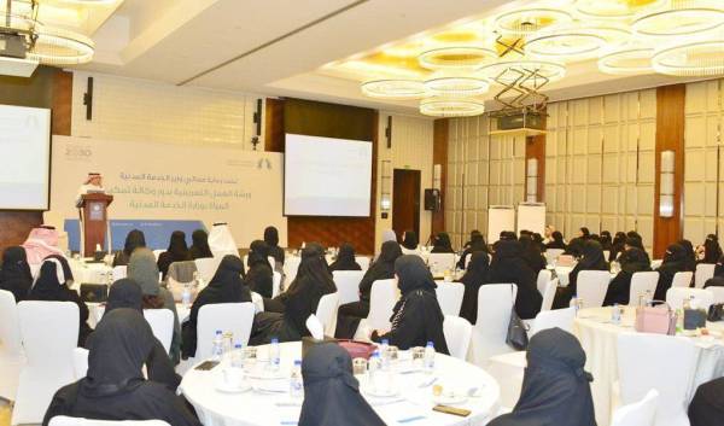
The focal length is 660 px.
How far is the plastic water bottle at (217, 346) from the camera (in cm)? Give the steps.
Opposite edges: (218, 330), (218, 359)
Physical span: about 17.3 cm
Span in pixels = 359 - 330 = 29 px
Distance from the camera = focal length * physical span / span in pixels = 660 * 17.3 / 29 = 393.7 cm
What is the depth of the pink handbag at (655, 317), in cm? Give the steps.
Opposite edges: (635, 319), (676, 319)
Physical span: about 30.3 cm
Span in pixels = 676 - 635 = 41 px
Distance from the camera = focal length * physical span / span in pixels = 660 * 30.3 / 41 = 487.8 cm
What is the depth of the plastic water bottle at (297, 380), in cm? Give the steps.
Opposite edges: (296, 359), (296, 397)
Physical span: about 18.0 cm
Span in pixels = 397 - 359 = 38 px
Distance from the camera = focal length * physical span / span in pixels = 660 * 18.0 / 38 = 312.6 cm
